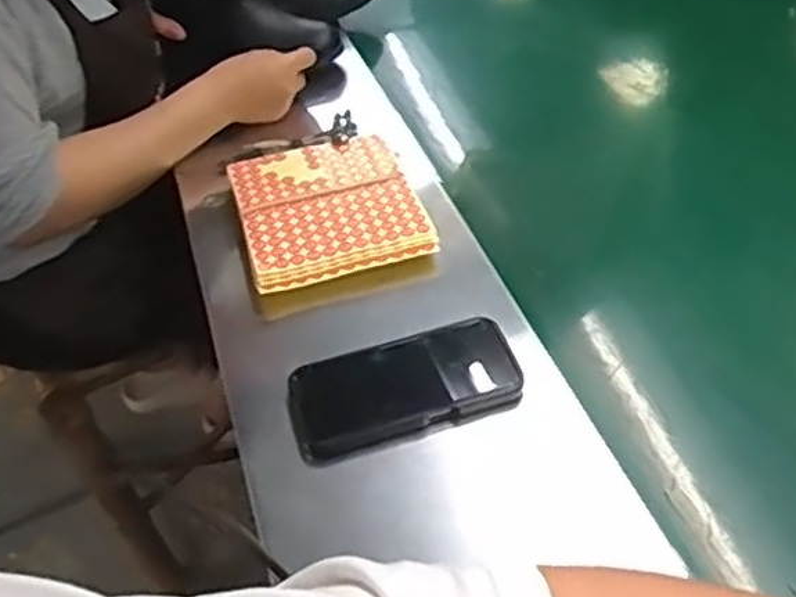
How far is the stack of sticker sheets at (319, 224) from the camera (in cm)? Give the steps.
Edge pixels: (246, 252), (425, 208)
Real size parallel to the image plane ≈ 17.0 cm
Apparent size = sqrt((425 - 246)^2 + (252 - 208)^2) = 184 px
Focal length ≈ 860 px
Depth = focal length * real size / apparent size = 860 * 17.0 / 184 = 79.5 cm
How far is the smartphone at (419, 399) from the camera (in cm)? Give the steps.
Edge pixels: (290, 422), (513, 353)
Real size parallel to the image plane ≈ 17.6 cm
Apparent size = sqrt((513 - 290)^2 + (422 - 353)^2) = 233 px
Depth = focal length * real size / apparent size = 860 * 17.6 / 233 = 65.0 cm
